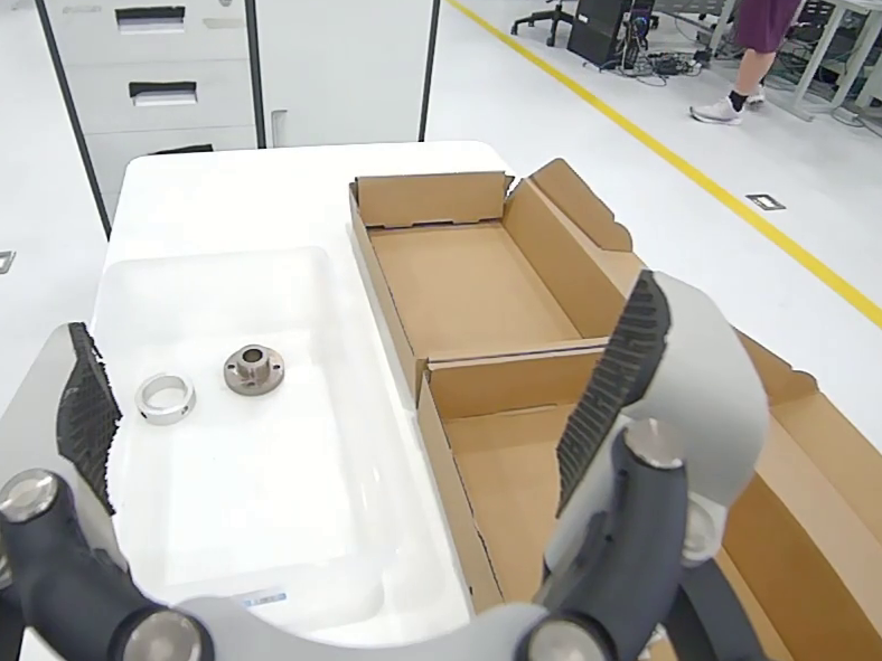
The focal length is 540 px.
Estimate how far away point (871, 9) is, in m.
2.869
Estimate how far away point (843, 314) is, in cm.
170.0
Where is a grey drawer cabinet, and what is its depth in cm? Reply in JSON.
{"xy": [236, 57], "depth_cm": 106.5}
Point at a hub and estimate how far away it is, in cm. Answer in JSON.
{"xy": [253, 368], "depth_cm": 48.8}
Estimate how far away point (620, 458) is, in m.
0.077
